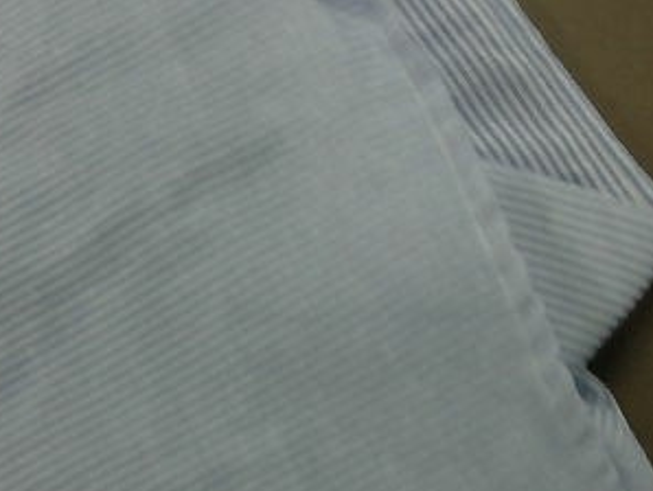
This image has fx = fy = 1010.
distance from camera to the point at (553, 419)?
That's 21.6cm.
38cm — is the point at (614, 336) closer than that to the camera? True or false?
true
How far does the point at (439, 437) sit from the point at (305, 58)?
Looks like 9.1cm.
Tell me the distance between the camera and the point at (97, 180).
It's roughly 24.0cm from the lens.
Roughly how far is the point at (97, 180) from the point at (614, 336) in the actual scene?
12.4cm
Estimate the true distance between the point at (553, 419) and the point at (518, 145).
About 6.1cm, straight-line.
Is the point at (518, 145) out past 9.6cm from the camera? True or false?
true
